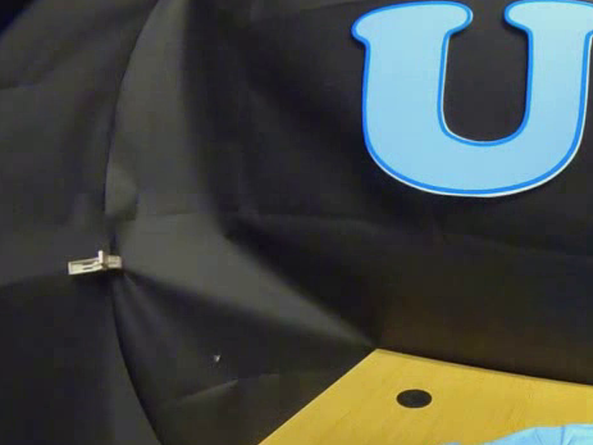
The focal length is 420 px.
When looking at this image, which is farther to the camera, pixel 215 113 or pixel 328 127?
pixel 215 113

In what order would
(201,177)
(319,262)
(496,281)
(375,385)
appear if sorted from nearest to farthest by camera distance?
(496,281)
(375,385)
(319,262)
(201,177)

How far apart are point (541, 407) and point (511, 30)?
1.905 feet

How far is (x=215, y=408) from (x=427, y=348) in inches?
17.87

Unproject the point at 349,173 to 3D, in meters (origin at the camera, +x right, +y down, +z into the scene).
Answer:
(0.069, -0.075, 0.578)

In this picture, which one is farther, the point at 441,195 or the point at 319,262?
the point at 319,262

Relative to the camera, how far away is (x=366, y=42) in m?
0.531

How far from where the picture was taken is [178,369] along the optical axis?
75.0cm

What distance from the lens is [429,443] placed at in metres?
0.409

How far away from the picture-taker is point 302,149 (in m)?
0.616

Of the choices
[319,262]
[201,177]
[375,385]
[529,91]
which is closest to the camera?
[529,91]

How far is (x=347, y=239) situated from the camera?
0.611 metres

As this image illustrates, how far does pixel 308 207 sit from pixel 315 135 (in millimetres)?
121

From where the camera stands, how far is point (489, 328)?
0.534m

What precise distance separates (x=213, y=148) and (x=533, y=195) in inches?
21.09

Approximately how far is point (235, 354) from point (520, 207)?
1.889 ft

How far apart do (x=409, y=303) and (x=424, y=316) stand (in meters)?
0.033

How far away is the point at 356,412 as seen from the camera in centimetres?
50.5

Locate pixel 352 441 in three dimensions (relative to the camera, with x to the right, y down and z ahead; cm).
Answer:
(4.7, 29.6, 44.2)

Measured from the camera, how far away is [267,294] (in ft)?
2.358

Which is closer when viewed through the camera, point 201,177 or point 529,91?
point 529,91

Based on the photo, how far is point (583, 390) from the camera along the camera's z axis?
1.473 feet

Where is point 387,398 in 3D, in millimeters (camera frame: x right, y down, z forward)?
(115, 278, 528)
